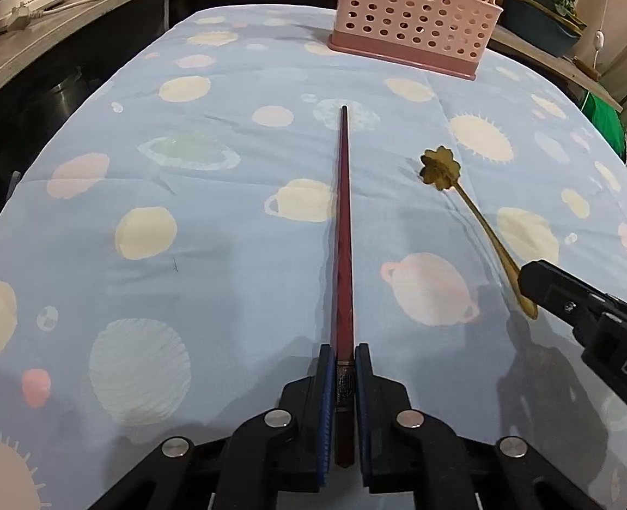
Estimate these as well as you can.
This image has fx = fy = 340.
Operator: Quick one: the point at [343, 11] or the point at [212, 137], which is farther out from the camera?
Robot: point at [343, 11]
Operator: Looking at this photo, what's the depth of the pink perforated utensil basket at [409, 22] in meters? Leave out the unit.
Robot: 0.292
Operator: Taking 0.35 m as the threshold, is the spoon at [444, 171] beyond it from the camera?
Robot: No.
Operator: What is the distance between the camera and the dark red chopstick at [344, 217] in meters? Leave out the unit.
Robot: 0.172
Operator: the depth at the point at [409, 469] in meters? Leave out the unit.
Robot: 0.059
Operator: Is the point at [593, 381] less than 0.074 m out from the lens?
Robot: No.
